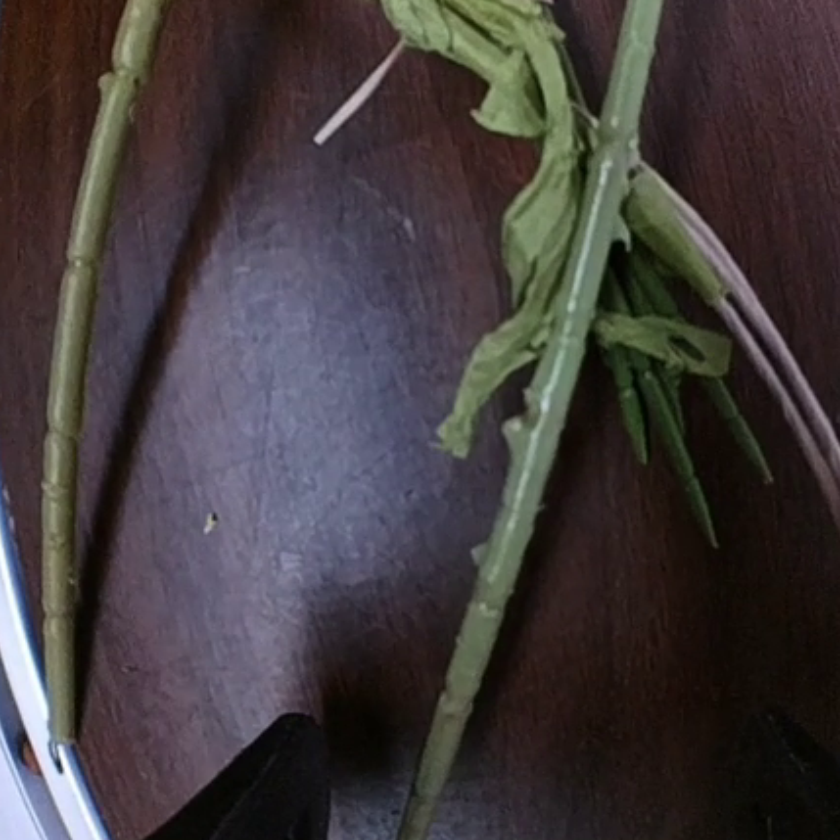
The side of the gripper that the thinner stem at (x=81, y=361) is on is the left.
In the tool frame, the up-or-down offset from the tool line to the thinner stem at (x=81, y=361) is 5.8 cm up.
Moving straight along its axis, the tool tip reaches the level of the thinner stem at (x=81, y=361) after 1.5 cm.
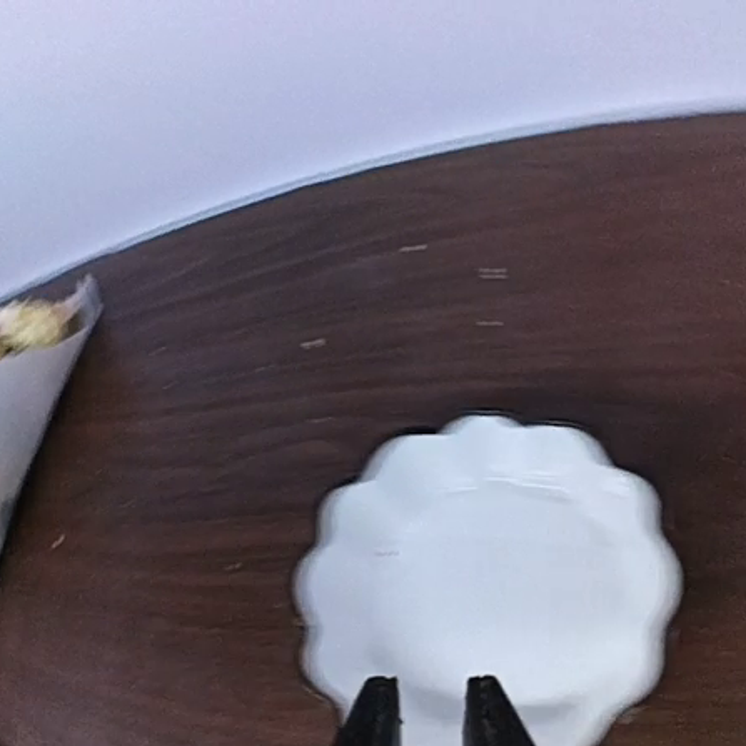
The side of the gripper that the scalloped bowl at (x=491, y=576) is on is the right.
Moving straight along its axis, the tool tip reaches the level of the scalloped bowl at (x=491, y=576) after 11.2 cm.
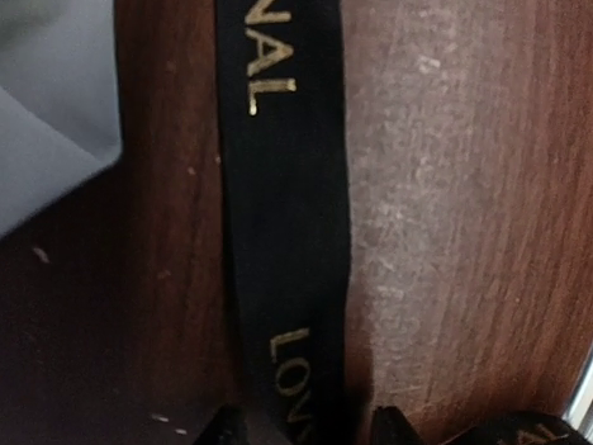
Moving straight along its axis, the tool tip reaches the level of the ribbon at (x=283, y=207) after 1.6 cm.
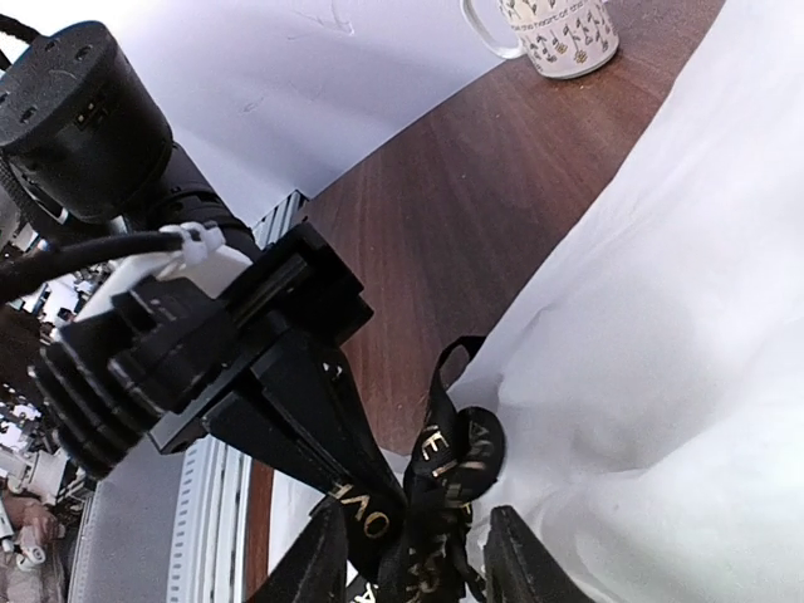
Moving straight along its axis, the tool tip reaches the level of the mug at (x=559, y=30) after 28.8 cm.
